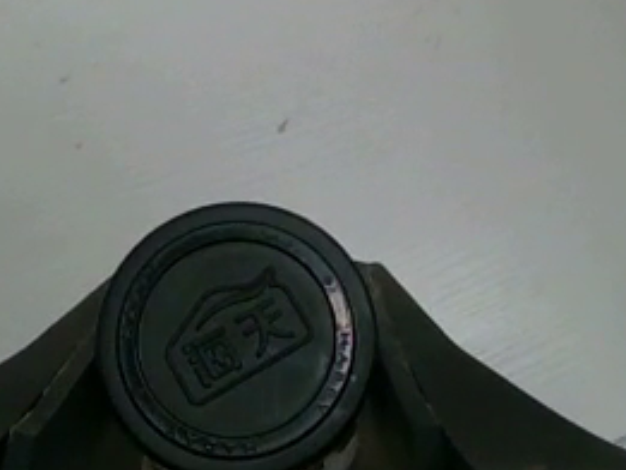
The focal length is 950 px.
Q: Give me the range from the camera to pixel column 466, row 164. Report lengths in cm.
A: Approx. 41.0 centimetres.
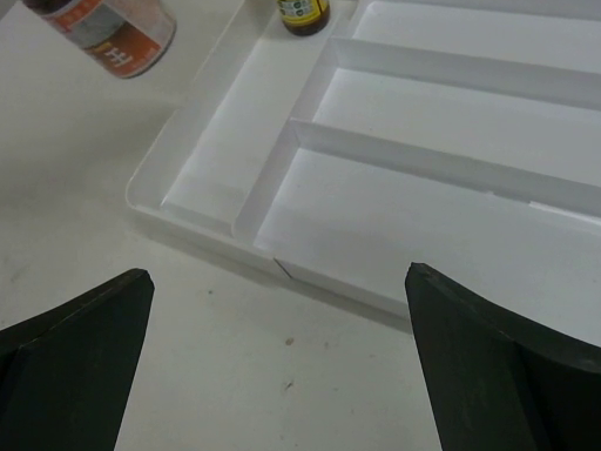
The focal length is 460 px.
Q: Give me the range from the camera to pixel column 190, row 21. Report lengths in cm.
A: Approx. 46.6 centimetres.
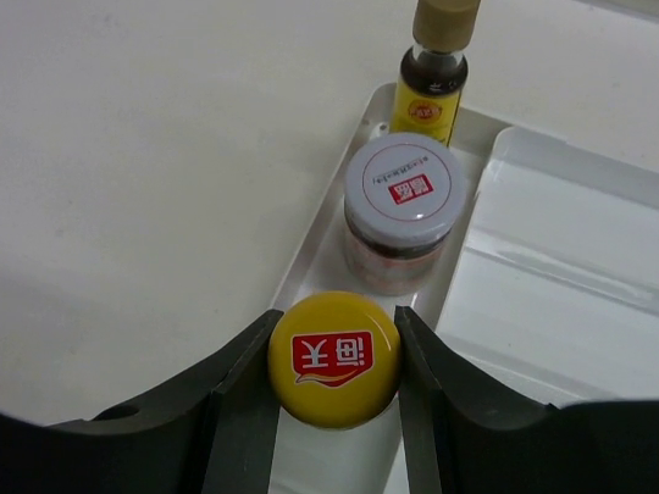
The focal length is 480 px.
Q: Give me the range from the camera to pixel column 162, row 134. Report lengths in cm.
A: Approx. 37.7 centimetres.
